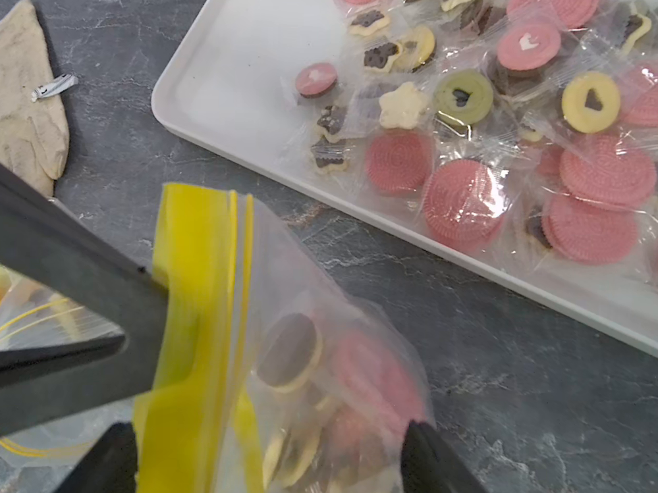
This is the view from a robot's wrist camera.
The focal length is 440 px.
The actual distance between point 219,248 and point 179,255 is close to 1 centimeter.
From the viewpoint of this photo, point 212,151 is 33 centimeters away.
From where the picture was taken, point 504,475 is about 26 centimeters away.
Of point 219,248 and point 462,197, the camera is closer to point 219,248.
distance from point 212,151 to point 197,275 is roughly 25 centimeters
